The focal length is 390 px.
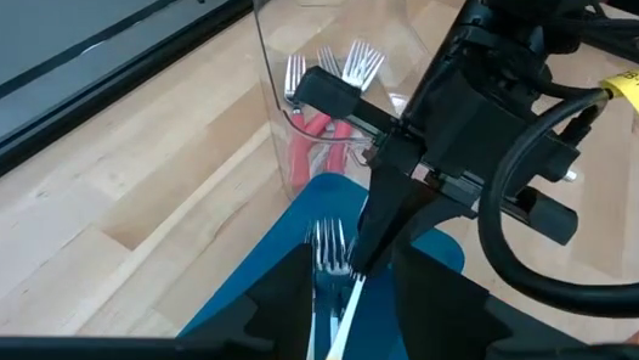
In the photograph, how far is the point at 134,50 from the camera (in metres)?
1.83

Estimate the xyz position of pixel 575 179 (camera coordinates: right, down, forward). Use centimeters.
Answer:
(28.2, 0.0, 43.4)

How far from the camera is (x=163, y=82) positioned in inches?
17.61

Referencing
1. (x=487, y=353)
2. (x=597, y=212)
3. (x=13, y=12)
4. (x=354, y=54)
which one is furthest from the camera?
(x=13, y=12)

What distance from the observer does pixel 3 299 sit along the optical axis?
28.0cm

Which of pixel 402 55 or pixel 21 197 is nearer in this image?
pixel 21 197

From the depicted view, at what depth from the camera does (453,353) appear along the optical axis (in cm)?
6.8

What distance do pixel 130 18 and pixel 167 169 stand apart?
1.98m

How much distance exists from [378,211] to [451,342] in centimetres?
17.2

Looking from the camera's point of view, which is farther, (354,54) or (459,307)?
(354,54)

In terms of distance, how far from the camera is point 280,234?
27.2cm

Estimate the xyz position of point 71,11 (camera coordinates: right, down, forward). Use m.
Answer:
(-1.252, -0.847, 1.966)

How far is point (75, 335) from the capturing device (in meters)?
0.27

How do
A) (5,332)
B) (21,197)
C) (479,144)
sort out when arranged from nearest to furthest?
1. (479,144)
2. (5,332)
3. (21,197)

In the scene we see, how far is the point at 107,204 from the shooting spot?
1.117ft

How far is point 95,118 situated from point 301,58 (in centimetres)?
24.6

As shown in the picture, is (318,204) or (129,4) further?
(129,4)

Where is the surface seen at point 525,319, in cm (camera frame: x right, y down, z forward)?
(3.4, 2.3, 6.4)

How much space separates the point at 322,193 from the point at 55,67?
188.0 cm

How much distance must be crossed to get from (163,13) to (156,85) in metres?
1.89

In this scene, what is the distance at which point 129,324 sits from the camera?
0.28 metres

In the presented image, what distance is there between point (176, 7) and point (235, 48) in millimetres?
1875

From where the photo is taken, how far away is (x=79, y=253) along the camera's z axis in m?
0.31
